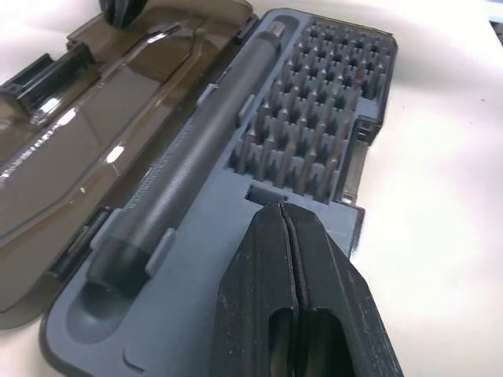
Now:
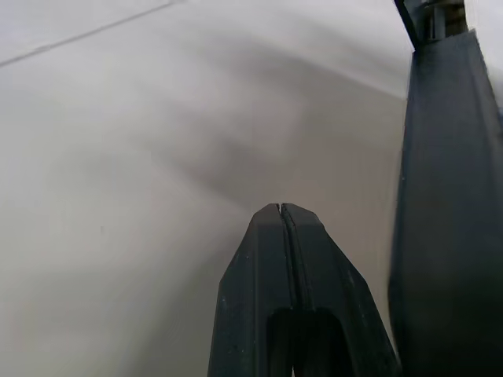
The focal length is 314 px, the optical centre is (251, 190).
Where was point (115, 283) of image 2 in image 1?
out of view
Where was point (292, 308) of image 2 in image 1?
on the gripper
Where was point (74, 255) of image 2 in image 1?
out of view
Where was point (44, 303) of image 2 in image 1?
out of view
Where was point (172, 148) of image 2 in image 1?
out of view
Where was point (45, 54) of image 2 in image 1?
out of view
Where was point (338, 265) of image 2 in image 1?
on the gripper
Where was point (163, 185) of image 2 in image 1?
out of view
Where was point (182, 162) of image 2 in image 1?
out of view
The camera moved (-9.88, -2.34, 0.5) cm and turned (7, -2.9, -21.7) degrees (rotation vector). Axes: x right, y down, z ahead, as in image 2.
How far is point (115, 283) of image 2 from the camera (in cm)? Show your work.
In image 1: out of view, so can't triangulate
Estimated depth ≈ 9.2 cm
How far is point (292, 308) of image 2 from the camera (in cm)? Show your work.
In image 1: it moves with the camera, so can't triangulate
Estimated depth ≈ 5.8 cm
